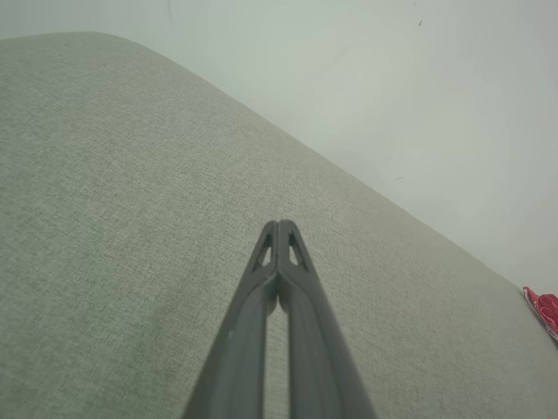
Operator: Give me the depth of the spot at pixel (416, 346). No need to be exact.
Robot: 24 cm.
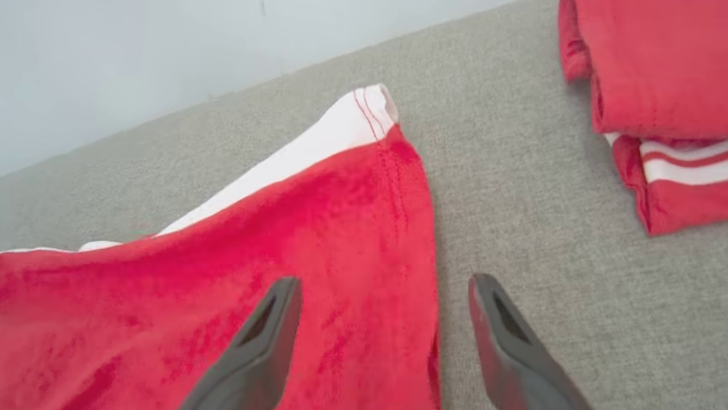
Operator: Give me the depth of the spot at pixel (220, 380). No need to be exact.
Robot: 8 cm.
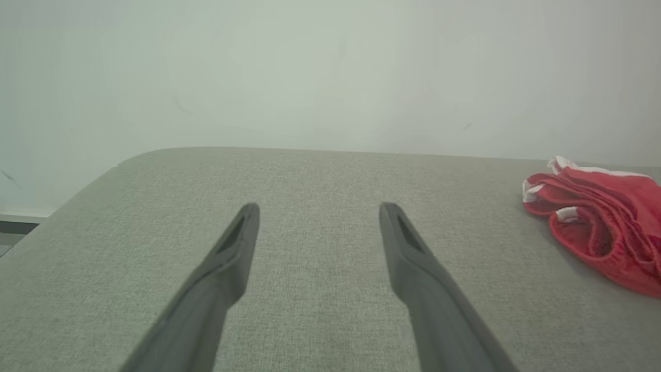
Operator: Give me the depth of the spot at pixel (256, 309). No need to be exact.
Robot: 20 cm.
